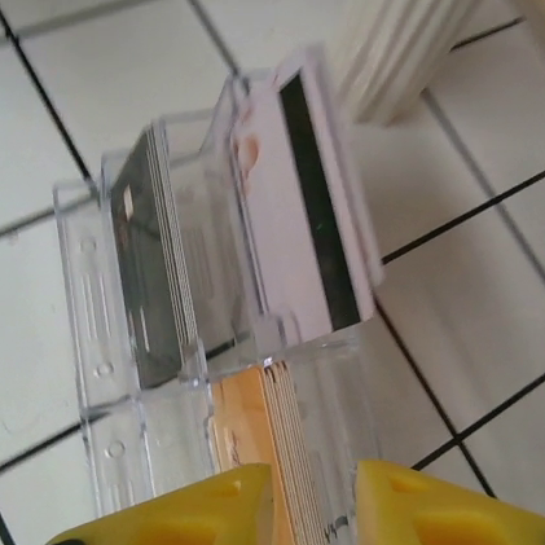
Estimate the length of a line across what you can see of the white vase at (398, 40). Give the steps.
Actual size ≈ 5.2 cm
Edges: (344, 7), (437, 64)
Apparent size = √((437 - 344)² + (64 - 7)²) = 109 px
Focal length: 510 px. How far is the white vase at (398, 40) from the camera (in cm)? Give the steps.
Distance = focal length × actual size / apparent size = 510 × 5.2 / 109 = 24.3 cm
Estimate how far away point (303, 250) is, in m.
0.17
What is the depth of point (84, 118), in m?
0.27
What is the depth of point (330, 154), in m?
0.16
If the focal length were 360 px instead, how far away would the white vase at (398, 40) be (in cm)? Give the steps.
Distance = focal length × actual size / apparent size = 360 × 5.2 / 109 = 17.2 cm
